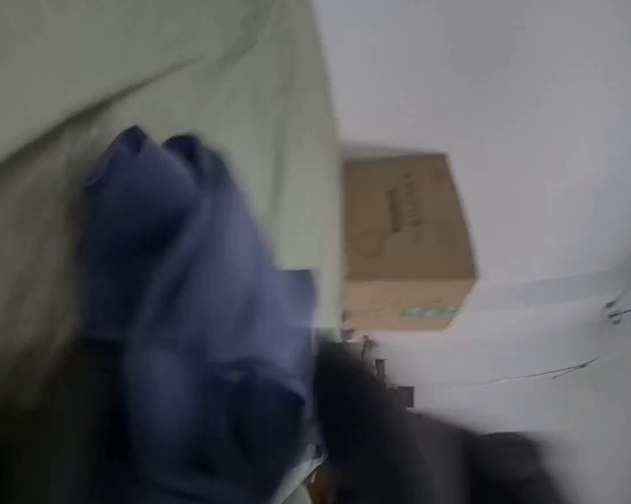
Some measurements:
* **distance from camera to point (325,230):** 741 millimetres.
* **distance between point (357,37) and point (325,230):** 684 millimetres.
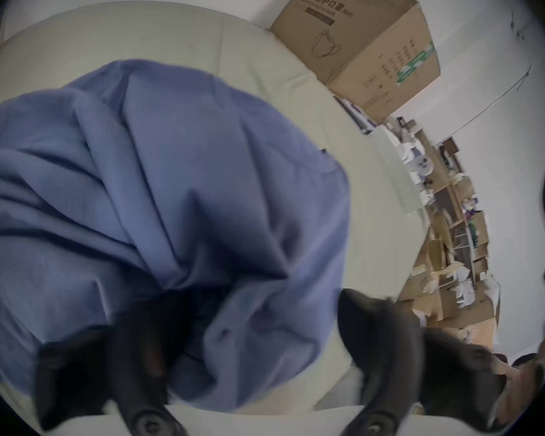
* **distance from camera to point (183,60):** 178 millimetres.
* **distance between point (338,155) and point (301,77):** 279 millimetres.
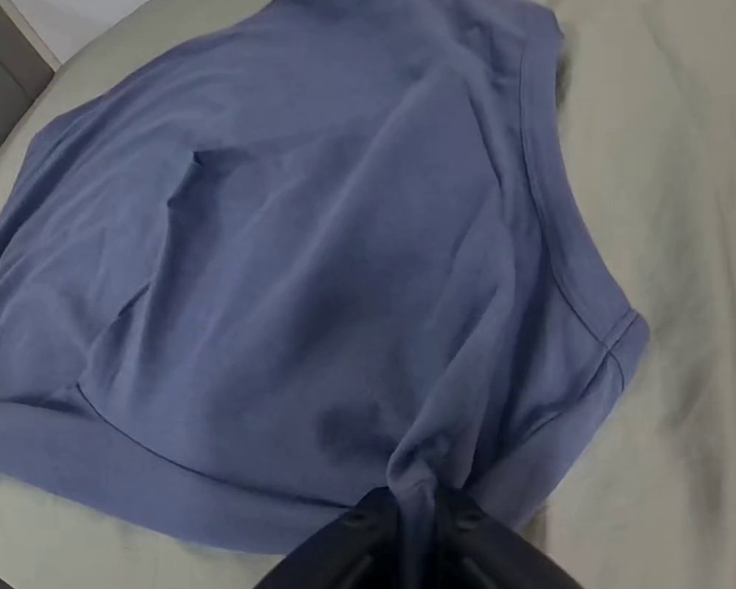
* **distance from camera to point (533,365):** 137 millimetres.
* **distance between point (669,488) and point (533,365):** 64 millimetres.
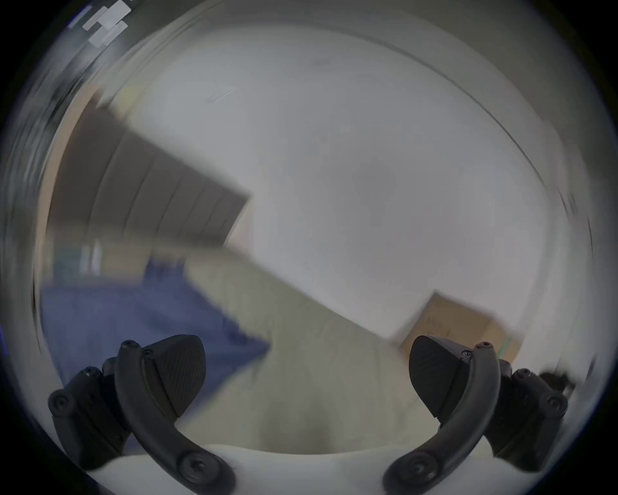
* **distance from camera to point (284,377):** 403 millimetres.
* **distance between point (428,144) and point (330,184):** 892 millimetres.
